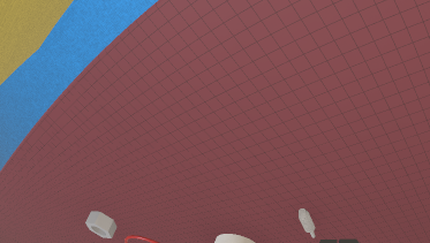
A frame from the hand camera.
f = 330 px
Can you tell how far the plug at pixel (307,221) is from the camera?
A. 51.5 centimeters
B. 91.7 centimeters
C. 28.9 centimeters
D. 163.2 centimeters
C
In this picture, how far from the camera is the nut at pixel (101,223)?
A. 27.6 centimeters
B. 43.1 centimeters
B
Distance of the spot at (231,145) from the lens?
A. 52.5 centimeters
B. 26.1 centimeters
B
